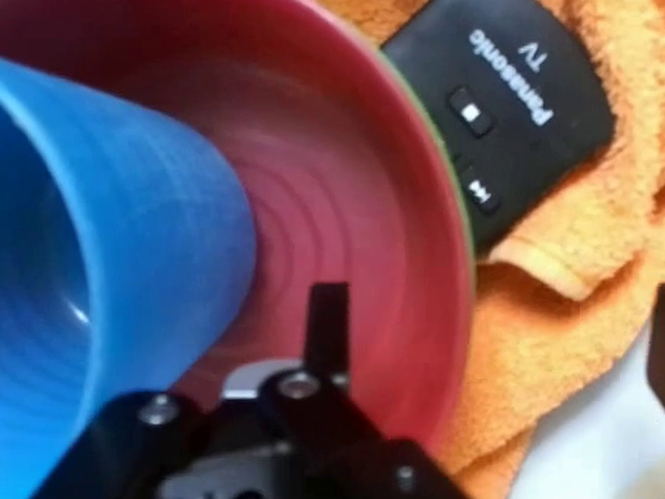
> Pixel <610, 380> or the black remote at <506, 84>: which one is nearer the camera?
the black remote at <506, 84>
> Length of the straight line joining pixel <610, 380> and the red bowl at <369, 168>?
~0.103 metres
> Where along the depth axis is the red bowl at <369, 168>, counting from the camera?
~0.193 metres
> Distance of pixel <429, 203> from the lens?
~0.188 metres
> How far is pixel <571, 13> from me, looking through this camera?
~0.190 metres
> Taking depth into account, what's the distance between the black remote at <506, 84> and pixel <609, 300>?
~0.062 metres
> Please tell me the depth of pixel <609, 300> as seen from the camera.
~0.214 metres
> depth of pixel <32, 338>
~0.192 metres
